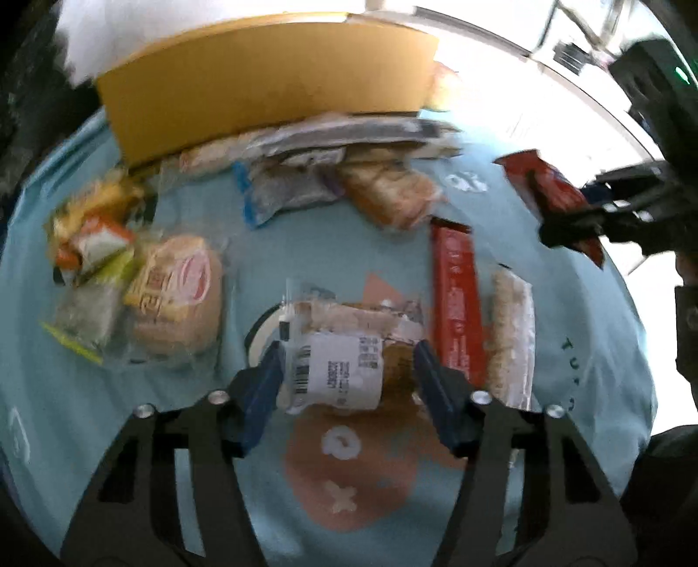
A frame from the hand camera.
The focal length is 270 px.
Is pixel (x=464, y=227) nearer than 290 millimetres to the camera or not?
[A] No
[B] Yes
[B] Yes
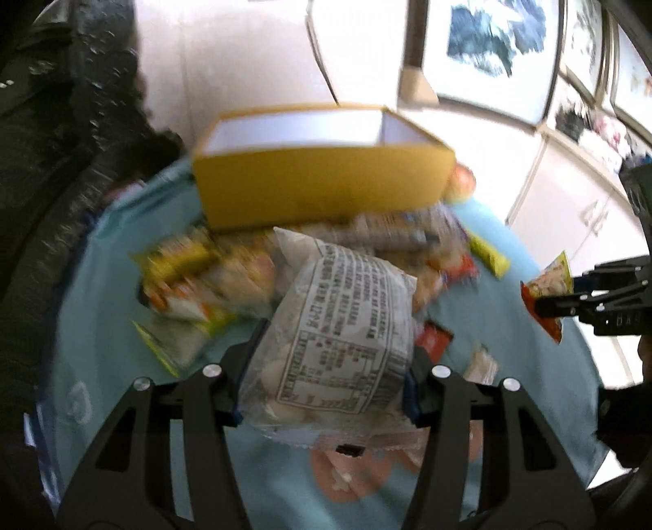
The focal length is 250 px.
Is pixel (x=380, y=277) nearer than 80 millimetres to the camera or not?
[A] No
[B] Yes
[A] No
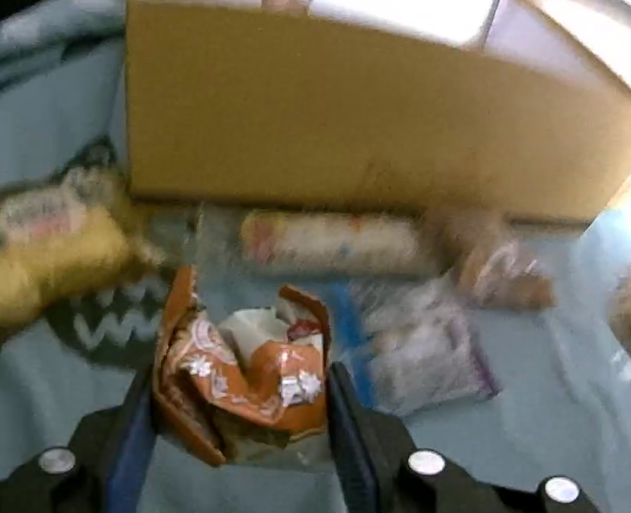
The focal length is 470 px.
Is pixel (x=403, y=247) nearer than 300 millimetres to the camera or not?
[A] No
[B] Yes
[B] Yes
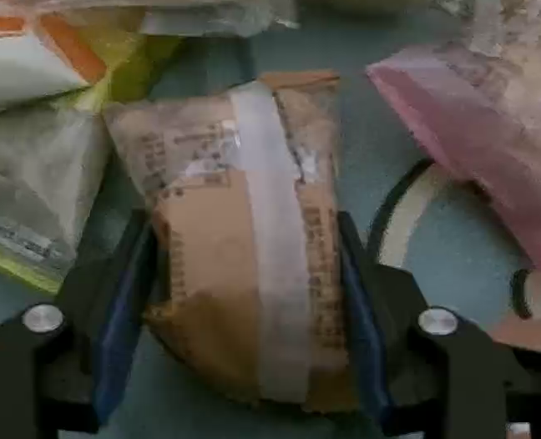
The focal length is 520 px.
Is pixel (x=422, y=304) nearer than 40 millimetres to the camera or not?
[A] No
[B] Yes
[A] No
